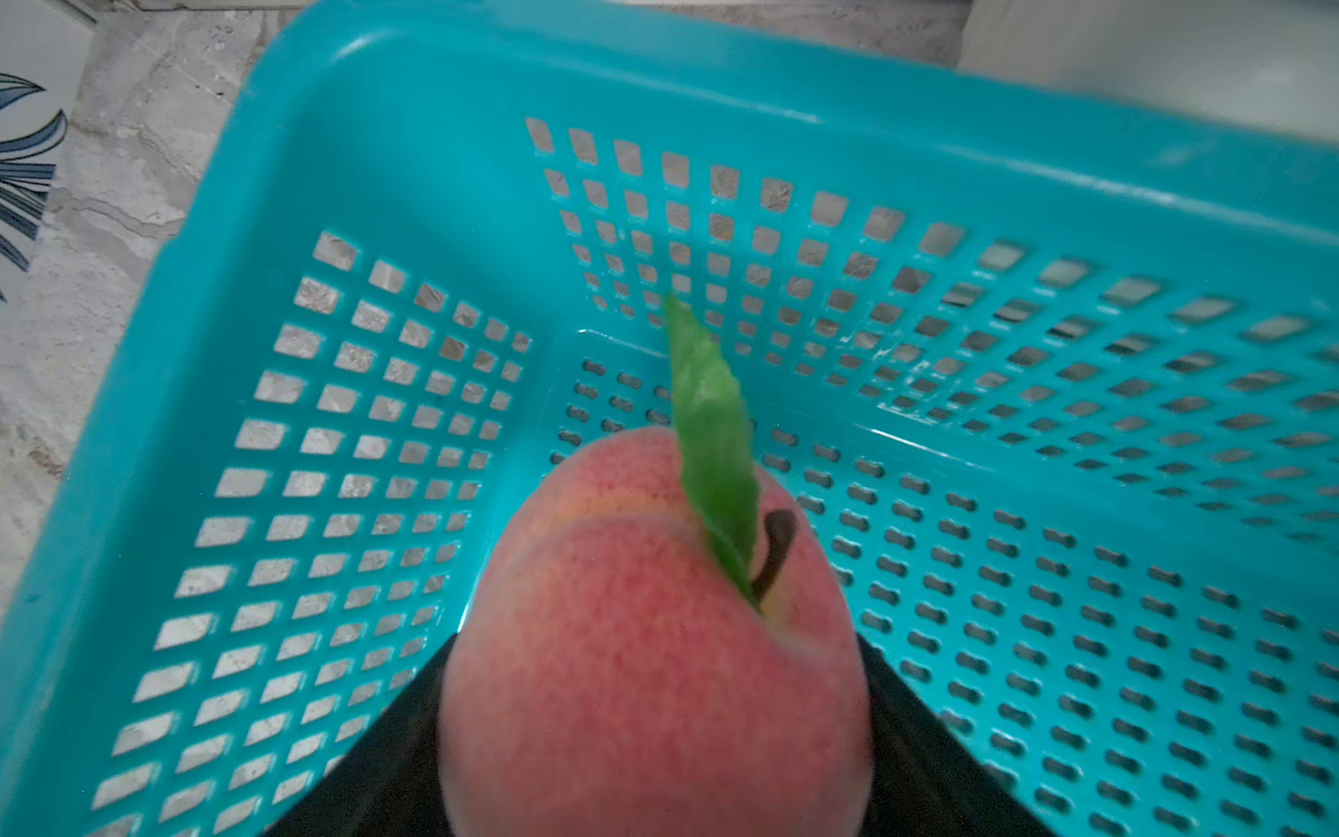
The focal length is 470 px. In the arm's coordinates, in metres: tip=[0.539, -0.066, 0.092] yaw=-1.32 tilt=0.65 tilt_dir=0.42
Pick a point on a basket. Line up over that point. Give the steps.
Basket: pixel (347, 166)
Spot straight below the gripper: (659, 661)
Offset right in the image ≈ -0.066 m
Offset up in the image ≈ 0.098 m
Image right, in the arm's axes = (cos(yaw), sin(yaw)) = (cos(-1.32), sin(-1.32)) = (0.248, -0.969)
Image up, in the arm's axes = (-sin(yaw), cos(yaw)) = (0.969, 0.248)
Move = offset right × image right + offset up × image up = -0.066 × (0.248, -0.969) + 0.098 × (0.969, 0.248) = (0.079, 0.088) m
Target = tip + move = (0.539, -0.066) + (0.079, 0.088) = (0.618, 0.022) m
Length of the move = √(0.079² + 0.088²) = 0.118 m
Lined up to begin with (within 0.02 m)? 0.118 ≥ 0.02, so no
